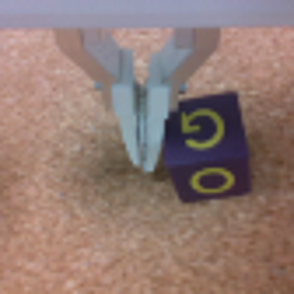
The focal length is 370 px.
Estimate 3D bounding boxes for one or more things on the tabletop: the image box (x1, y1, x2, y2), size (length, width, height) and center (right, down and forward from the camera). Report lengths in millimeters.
- purple cube: [164, 91, 252, 203]; [33, 32, 40]; [28, 3, 167] mm

